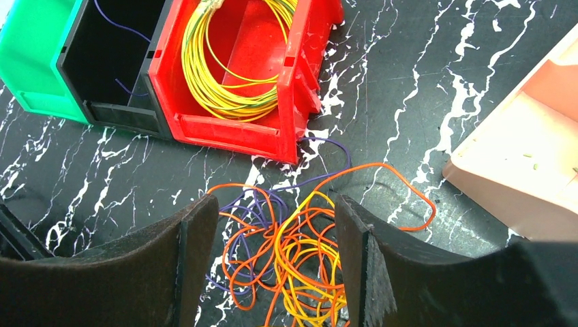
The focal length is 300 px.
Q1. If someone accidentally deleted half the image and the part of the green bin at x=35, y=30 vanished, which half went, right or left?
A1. left

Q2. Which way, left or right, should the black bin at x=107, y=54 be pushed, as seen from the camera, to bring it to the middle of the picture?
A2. right

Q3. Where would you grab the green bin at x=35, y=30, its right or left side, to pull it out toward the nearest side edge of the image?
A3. left

